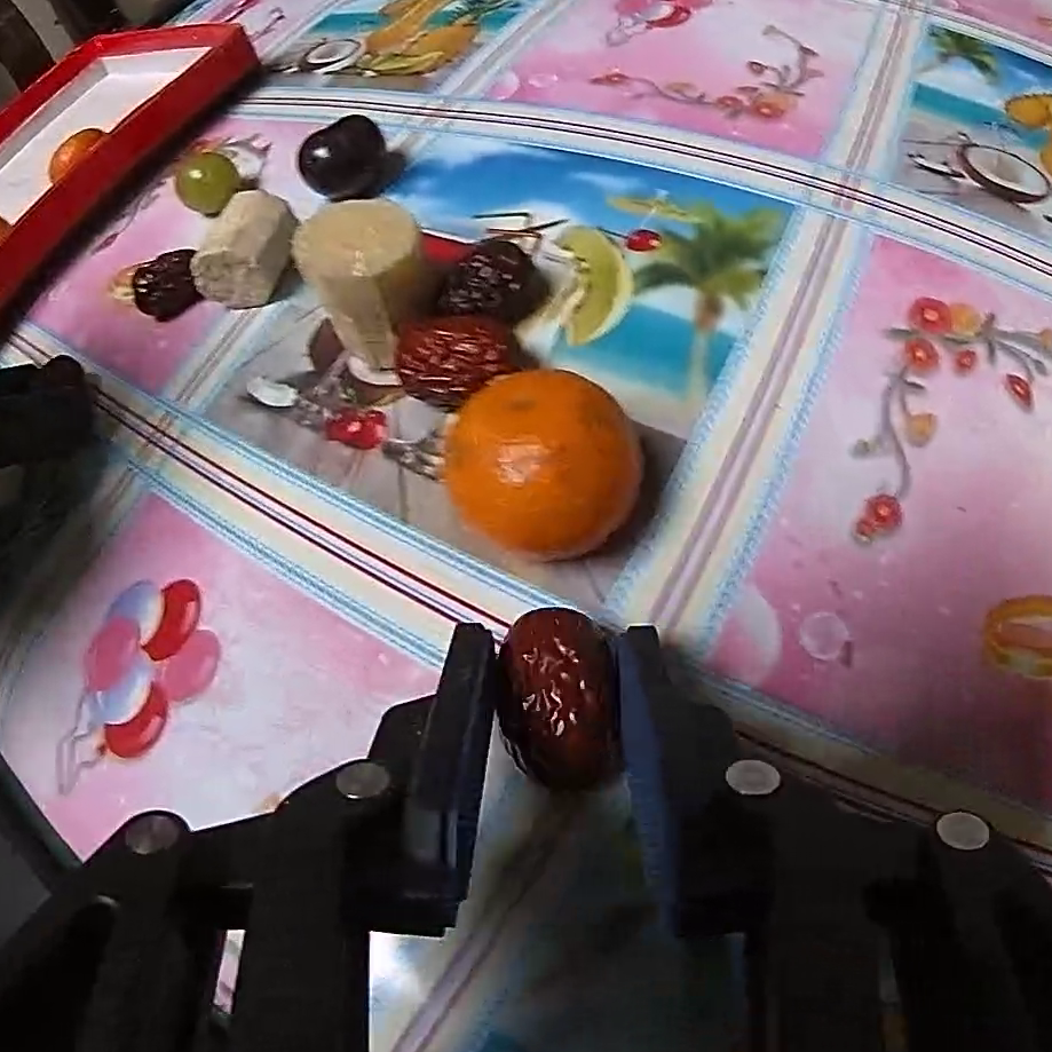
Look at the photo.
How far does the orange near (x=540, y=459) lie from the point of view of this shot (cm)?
12.3cm
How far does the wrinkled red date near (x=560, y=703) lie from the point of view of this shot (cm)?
11.4cm
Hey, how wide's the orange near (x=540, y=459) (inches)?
1.5in
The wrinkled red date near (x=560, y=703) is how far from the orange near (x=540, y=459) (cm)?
4.2cm
